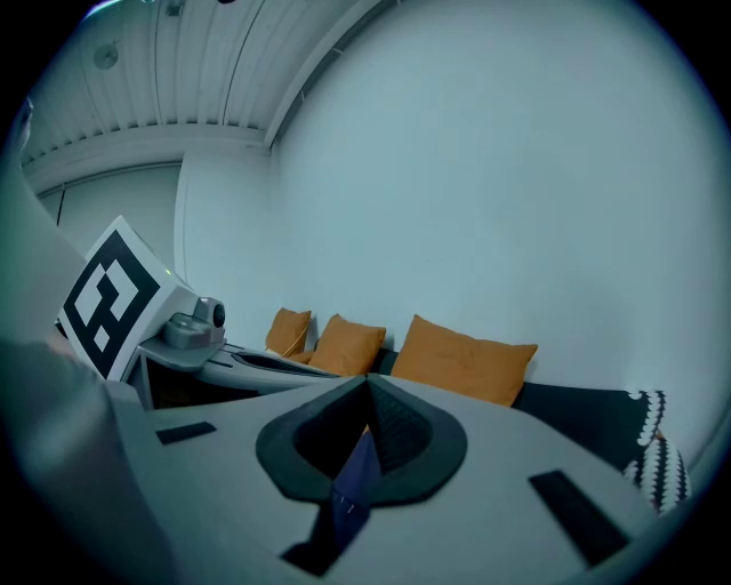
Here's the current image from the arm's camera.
Taking depth into account, the spot at pixel (247, 259) and the spot at pixel (304, 144) are 48.2 inches apart.
The camera sees the spot at pixel (247, 259) at a depth of 61.6 inches.
Given the spot at pixel (314, 159) and the spot at pixel (452, 139), the farther one from the lens is the spot at pixel (314, 159).
Behind the spot at pixel (481, 202), at a greater camera distance, sits the spot at pixel (304, 144), by 27.7 inches.
The spot at pixel (499, 352) has a depth from the camera of 13.4 inches.
The 3D distance between the spot at pixel (452, 139) and the spot at pixel (369, 281) comes to 25.3 inches.
The depth of the spot at pixel (369, 281) is 31.4 inches.
